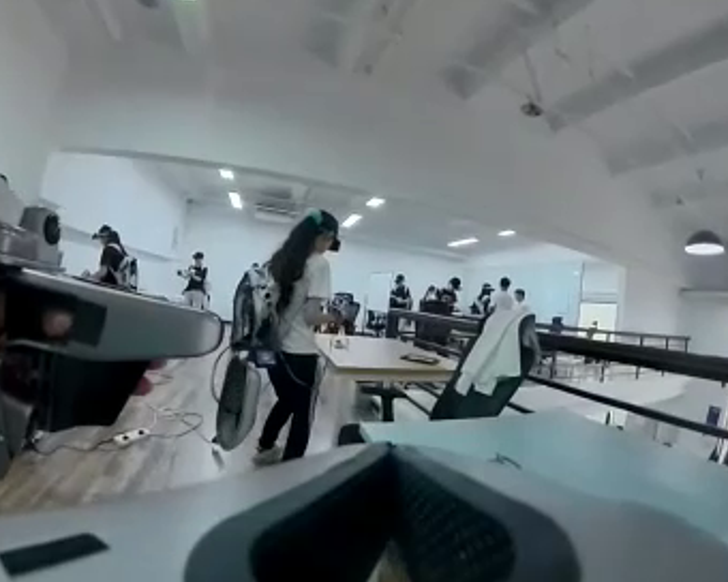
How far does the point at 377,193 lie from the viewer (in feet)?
10.804

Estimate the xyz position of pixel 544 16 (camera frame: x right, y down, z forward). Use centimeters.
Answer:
(155.3, -248.8, 209.9)

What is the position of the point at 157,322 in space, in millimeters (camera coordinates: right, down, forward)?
(-99, 15, 143)

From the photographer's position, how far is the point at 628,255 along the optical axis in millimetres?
4385

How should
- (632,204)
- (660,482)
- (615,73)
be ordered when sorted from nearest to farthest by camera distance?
(660,482) < (615,73) < (632,204)

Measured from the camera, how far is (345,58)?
114.10 inches

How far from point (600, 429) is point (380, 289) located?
457.9cm

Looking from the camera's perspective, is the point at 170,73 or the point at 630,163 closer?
the point at 170,73

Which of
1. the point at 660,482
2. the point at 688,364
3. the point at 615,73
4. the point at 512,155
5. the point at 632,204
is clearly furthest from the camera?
the point at 632,204

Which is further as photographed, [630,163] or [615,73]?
[630,163]

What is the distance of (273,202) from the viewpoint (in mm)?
5480

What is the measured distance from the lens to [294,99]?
117.42 inches

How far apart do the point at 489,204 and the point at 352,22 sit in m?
2.486

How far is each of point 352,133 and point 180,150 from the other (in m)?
1.677

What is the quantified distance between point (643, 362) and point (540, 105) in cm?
259.3

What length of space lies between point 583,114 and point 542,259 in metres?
2.764

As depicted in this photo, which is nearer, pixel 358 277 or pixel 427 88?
pixel 427 88

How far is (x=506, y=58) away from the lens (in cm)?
264.8

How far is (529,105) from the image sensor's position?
8.051ft

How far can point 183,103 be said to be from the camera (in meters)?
2.684

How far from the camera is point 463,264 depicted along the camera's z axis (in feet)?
18.608

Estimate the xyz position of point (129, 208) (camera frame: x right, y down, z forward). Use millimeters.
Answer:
(-3310, -1144, 4024)

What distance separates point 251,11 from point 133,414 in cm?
361.3
